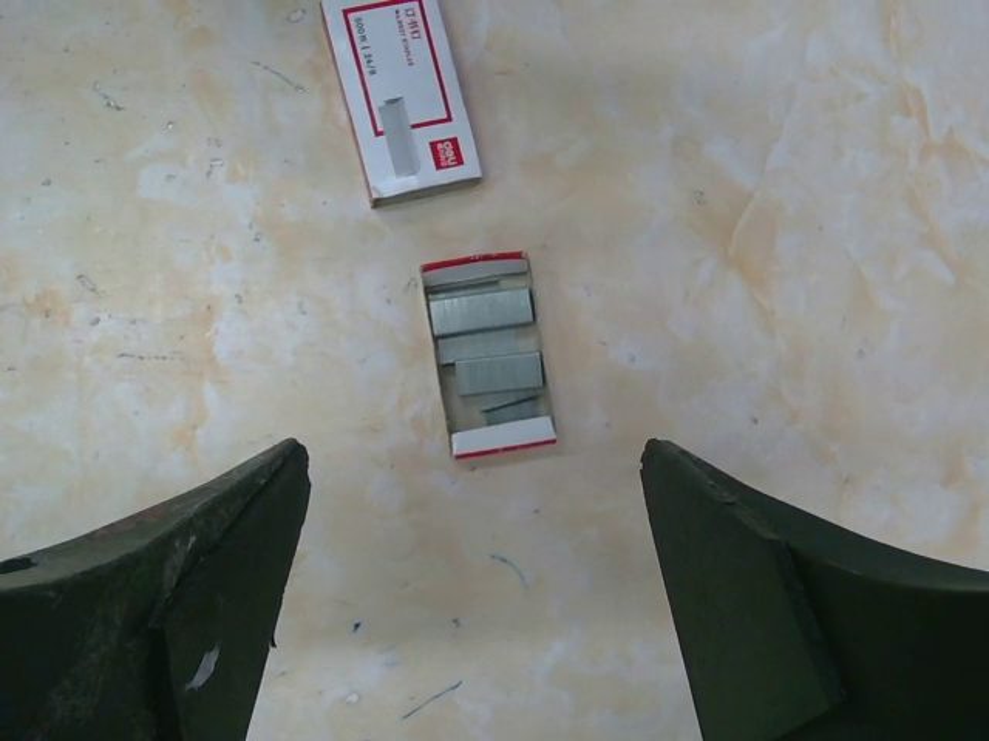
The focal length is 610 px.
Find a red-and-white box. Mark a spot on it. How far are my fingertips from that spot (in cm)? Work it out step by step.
Where the fingertips would meet: pixel (479, 457), depth ≈ 14.9 cm
Red-and-white box: pixel (390, 45), depth ≈ 19.9 cm
Ahead = object depth - fingertip depth = 19.9 - 14.9 = 5.0 cm
Right of the fingertips ≈ -3.1 cm
Down from the fingertips ≈ -12.9 cm
Distance = √(ahead² + right² + down²) = √(5.0² + (-3.1)² + (-12.9)²) = 14.2 cm
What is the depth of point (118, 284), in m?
0.20
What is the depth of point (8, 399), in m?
0.20
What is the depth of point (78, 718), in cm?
6.6
